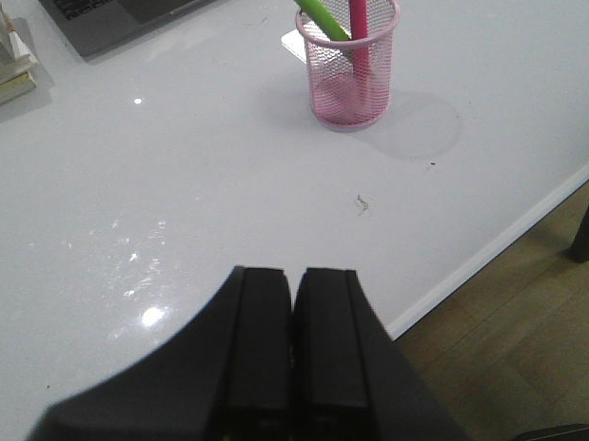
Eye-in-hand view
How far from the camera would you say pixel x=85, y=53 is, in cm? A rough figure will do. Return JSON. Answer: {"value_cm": 58}
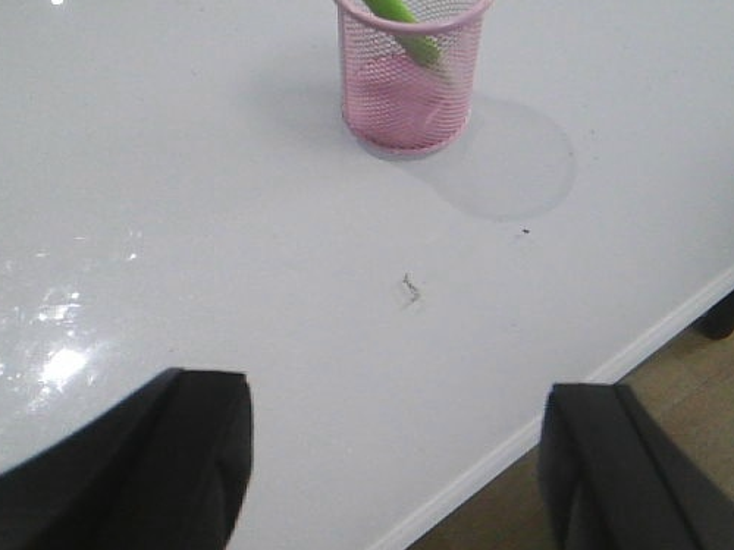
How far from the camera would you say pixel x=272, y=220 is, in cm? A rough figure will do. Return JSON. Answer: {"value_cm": 41}
